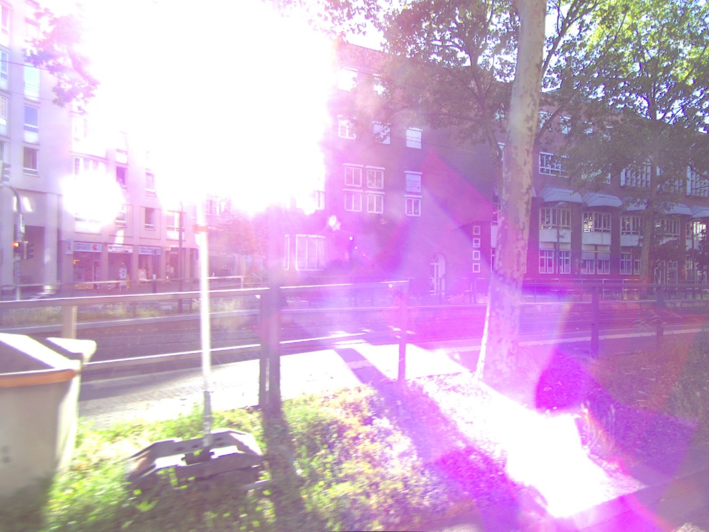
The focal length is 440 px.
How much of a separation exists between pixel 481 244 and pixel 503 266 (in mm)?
32803

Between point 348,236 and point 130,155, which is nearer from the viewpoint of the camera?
point 348,236

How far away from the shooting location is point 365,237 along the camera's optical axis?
32131 millimetres

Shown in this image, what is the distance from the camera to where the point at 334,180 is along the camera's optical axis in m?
31.2

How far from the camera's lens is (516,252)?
479 cm

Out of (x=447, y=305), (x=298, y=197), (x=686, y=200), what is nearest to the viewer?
(x=447, y=305)

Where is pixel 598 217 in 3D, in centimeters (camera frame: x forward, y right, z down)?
(4081, 2354, -444)

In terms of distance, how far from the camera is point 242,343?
8611mm

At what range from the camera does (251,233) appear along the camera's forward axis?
48.1 metres

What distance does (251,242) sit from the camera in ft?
157

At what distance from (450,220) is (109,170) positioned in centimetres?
2641

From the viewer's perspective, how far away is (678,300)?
20.3 meters

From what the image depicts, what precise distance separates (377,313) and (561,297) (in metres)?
10.0

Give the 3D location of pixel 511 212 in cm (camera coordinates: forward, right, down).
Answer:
(478, 175, -57)

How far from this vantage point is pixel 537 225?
127ft

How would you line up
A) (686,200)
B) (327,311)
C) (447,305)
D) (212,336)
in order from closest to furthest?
(212,336) < (327,311) < (447,305) < (686,200)

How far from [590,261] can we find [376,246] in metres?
23.3

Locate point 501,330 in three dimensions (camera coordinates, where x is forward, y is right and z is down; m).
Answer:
(4.59, 1.58, 0.67)

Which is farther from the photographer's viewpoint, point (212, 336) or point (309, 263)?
point (309, 263)

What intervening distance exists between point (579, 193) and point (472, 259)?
14167mm

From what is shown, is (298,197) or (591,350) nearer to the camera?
(591,350)

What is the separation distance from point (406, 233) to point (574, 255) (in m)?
18.4

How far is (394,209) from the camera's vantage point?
1300 inches
